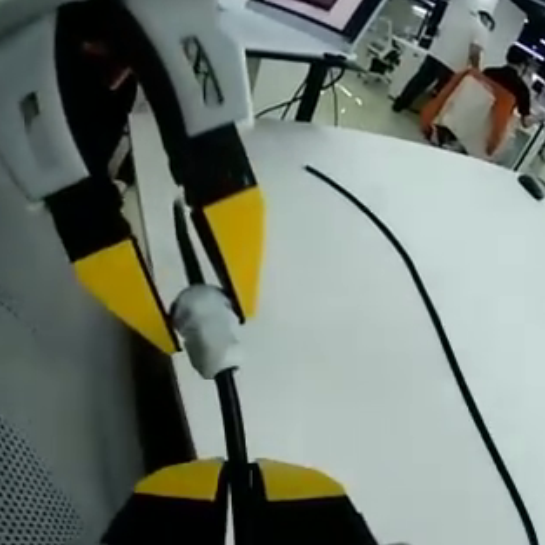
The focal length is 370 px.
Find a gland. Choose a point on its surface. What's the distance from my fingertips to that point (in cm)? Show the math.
Where the fingertips would meet: at (257, 468), depth ≈ 12.5 cm
Gland: at (206, 324), depth ≈ 12.1 cm
Ahead = object depth − fingertip depth = 12.1 − 12.5 = -0.4 cm
Right of the fingertips ≈ -1.7 cm
Down from the fingertips ≈ -5.4 cm
Distance = √(ahead² + right² + down²) = √((-0.4)² + (-1.7)² + (-5.4)²) = 5.7 cm
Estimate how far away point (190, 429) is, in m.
0.230
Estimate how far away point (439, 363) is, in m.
0.316
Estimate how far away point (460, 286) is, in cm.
40.2
